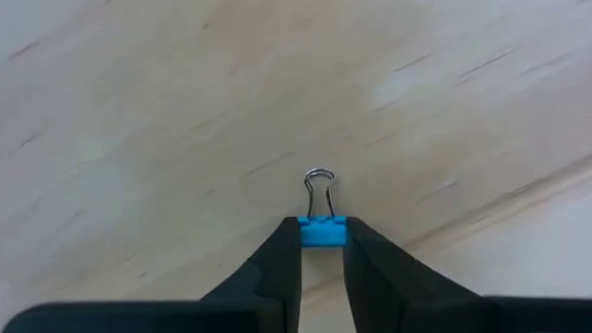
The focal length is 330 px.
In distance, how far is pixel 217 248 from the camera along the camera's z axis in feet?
0.370

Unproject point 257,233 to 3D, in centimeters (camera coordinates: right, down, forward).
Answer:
(-1.3, 2.3, 11.1)

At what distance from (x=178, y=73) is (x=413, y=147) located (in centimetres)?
7.1

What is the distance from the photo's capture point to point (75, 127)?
0.096 metres

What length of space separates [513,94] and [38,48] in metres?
0.131

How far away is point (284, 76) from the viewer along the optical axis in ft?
0.301

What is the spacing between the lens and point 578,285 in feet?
0.397

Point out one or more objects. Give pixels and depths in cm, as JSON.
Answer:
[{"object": "small blue binder clip", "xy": [322, 231], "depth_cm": 10.0}]

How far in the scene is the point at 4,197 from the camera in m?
0.104

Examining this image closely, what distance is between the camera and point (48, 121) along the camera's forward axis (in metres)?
0.095

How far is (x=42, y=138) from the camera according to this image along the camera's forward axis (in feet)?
0.319

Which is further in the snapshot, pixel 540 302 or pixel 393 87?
pixel 393 87

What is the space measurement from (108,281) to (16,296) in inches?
1.45

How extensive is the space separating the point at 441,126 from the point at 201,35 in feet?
0.235

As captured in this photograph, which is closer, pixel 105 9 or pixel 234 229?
pixel 105 9

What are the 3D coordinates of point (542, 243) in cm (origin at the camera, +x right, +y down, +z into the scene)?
(8.4, 2.6, 11.4)

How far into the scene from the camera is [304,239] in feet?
0.328

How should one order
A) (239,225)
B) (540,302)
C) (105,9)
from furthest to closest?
(239,225)
(105,9)
(540,302)
